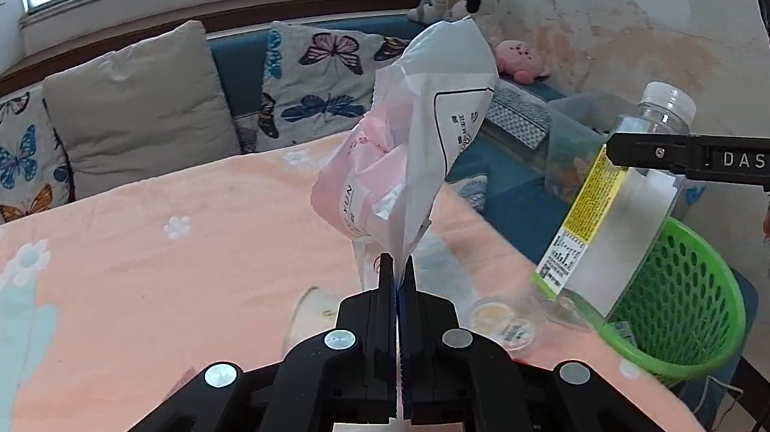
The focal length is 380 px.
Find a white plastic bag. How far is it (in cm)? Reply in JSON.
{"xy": [375, 192], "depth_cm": 12.2}
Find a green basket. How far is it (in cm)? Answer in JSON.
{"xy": [683, 308], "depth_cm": 39.8}
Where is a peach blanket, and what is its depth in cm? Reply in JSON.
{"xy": [84, 308], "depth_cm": 29.2}
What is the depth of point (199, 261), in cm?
37.5
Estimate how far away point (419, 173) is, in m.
0.11
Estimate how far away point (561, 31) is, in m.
1.11
